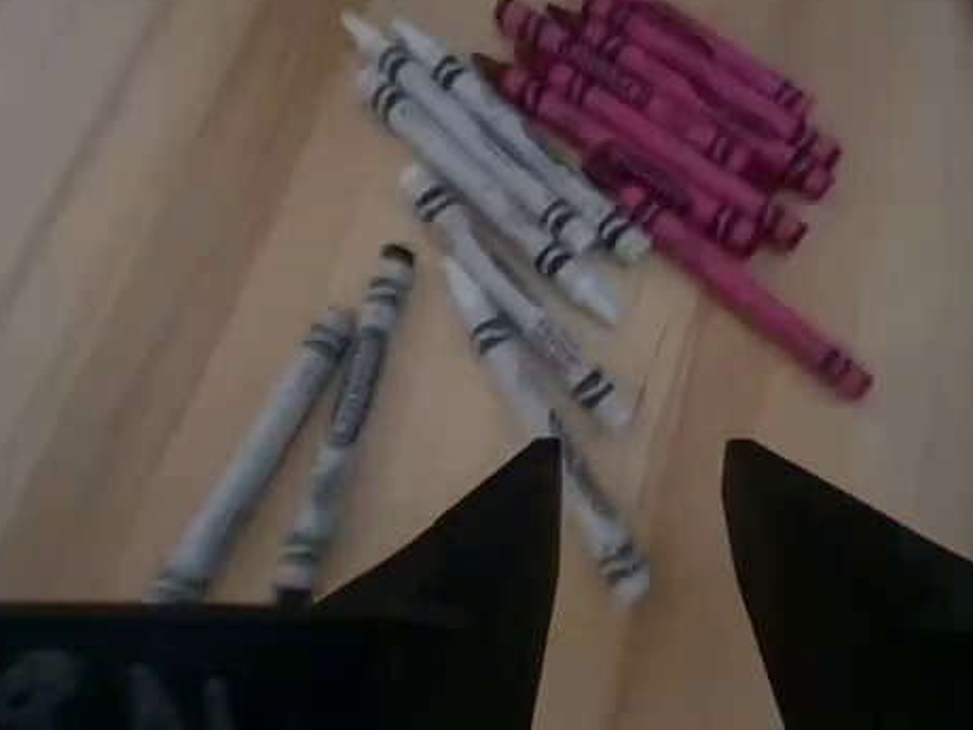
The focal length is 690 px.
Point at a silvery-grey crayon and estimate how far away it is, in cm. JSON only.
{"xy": [185, 578], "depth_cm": 14.4}
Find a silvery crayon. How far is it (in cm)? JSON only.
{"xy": [616, 557], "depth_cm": 15.4}
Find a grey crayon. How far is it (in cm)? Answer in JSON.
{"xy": [396, 108], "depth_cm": 17.6}
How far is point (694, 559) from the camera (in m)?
0.16
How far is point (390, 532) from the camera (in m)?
0.16
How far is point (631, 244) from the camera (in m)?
0.17
